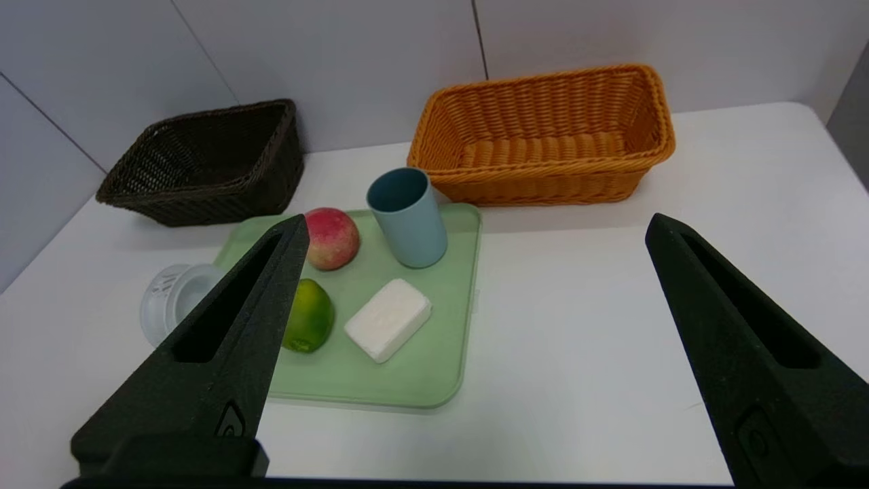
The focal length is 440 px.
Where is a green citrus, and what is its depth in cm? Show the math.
Location: (314, 318)
Edges: (301, 352), (321, 286)
Span in pixels = √((321 - 301)² + (352 - 286)²) = 69 px
True span ≈ 7.2 cm
Distance from the camera = focal length × true span / span in pixels = 440 × 7.2 / 69 = 45.9 cm
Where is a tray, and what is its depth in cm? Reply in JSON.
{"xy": [420, 379], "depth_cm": 43.4}
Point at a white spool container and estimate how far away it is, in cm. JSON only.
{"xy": [165, 303], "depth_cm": 45.5}
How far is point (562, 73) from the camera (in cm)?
56.3
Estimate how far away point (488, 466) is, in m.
0.370
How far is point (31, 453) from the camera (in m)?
0.495
